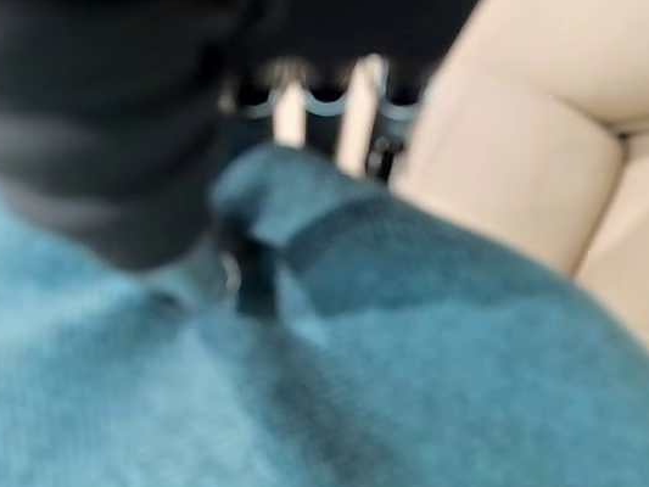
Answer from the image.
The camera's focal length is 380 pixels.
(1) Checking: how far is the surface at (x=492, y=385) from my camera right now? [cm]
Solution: 8.4 centimeters
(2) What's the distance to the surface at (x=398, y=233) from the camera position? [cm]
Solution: 9.3 centimeters
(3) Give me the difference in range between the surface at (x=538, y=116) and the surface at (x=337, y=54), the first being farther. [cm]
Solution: 46.9 centimeters
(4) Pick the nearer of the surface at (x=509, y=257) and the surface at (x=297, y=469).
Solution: the surface at (x=297, y=469)
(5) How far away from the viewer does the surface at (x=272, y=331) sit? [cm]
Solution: 8.6 centimeters
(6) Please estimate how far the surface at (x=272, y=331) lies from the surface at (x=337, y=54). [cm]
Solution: 5.8 centimeters
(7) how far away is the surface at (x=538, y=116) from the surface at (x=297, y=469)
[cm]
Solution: 58.9 centimeters
